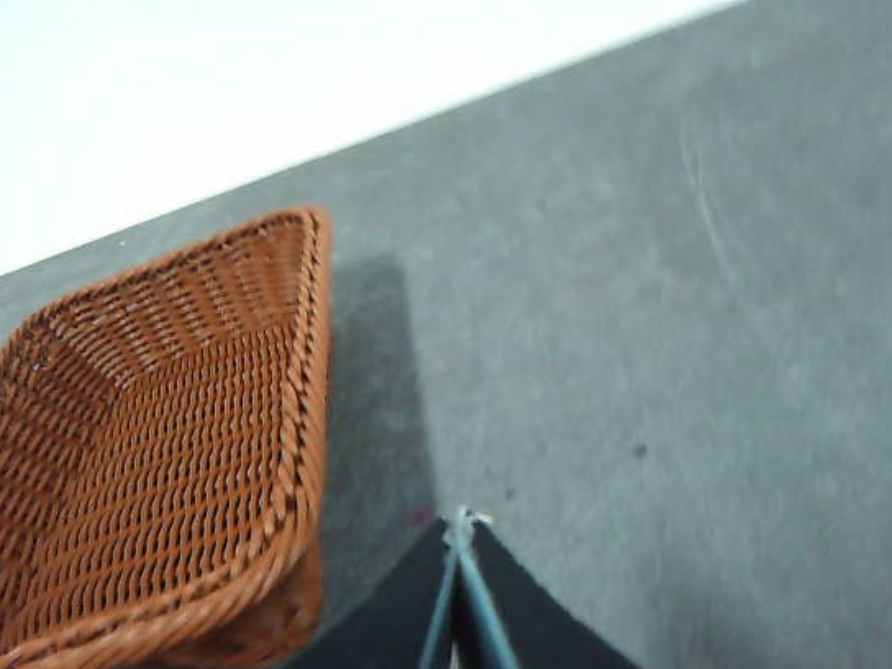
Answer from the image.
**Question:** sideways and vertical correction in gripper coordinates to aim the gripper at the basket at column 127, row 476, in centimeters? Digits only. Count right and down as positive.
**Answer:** (-16.1, 9.4)

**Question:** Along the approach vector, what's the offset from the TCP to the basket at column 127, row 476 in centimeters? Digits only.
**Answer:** 20.0

